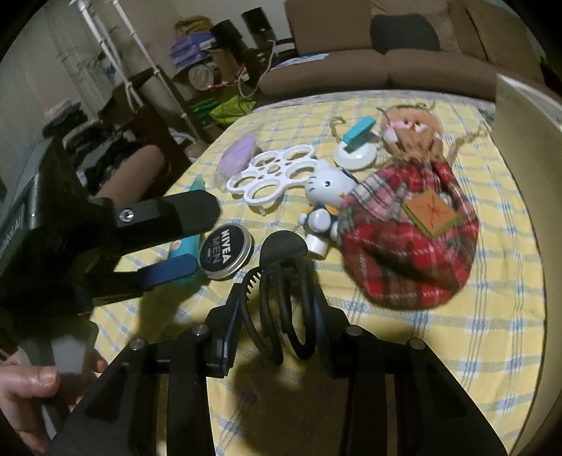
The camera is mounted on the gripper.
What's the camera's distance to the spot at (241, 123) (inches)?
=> It's roughly 17.3 inches from the lens.
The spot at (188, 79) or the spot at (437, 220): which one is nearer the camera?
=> The spot at (437, 220), by the look of it.
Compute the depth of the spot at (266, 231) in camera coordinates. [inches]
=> The camera is 7.9 inches from the spot at (266, 231).
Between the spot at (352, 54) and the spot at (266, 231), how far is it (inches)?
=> Approximately 42.5 inches.
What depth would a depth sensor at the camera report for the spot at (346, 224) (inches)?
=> 5.0 inches, roughly.
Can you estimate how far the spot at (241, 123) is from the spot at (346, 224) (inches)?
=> About 16.2 inches.
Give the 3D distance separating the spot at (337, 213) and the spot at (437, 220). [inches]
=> Just about 3.0 inches.
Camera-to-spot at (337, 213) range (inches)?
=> Roughly 6.1 inches from the viewpoint.
